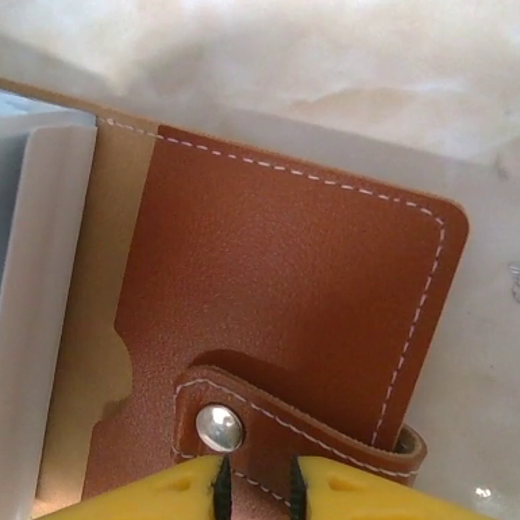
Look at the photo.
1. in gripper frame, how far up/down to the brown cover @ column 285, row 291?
0.030 m up
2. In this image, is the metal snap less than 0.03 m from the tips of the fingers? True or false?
true
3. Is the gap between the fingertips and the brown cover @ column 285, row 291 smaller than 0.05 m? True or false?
true
